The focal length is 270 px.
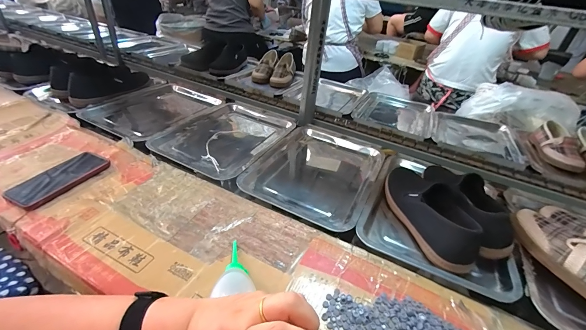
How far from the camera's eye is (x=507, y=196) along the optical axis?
0.67 meters

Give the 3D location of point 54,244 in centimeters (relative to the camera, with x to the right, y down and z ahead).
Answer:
(-37.9, 12.7, 43.5)

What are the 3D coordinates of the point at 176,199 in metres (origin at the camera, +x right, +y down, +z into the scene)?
(-0.234, 0.069, 0.550)

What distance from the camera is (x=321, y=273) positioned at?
1.443ft

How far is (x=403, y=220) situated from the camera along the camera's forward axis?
565 mm

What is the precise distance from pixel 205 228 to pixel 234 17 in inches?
72.62

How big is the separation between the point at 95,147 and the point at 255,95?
0.59m

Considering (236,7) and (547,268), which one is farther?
(236,7)

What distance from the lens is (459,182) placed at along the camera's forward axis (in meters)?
0.56

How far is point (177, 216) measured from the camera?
0.51m

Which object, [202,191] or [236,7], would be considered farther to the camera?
[236,7]

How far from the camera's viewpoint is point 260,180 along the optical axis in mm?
622

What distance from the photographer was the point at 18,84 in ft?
3.12

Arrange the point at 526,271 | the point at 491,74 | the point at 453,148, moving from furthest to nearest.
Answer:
the point at 491,74 > the point at 453,148 > the point at 526,271

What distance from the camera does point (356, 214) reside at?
1.793 ft

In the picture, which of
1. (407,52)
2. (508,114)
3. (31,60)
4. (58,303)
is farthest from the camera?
(407,52)

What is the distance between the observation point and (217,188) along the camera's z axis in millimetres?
585

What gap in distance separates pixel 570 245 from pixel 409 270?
0.886 feet

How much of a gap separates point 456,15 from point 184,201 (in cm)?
171.1

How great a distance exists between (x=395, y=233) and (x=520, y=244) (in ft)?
0.74

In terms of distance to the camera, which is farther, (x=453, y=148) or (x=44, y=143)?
(x=453, y=148)

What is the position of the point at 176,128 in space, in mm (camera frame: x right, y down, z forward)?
(-323, -101, 758)

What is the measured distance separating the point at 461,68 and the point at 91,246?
1.72 meters
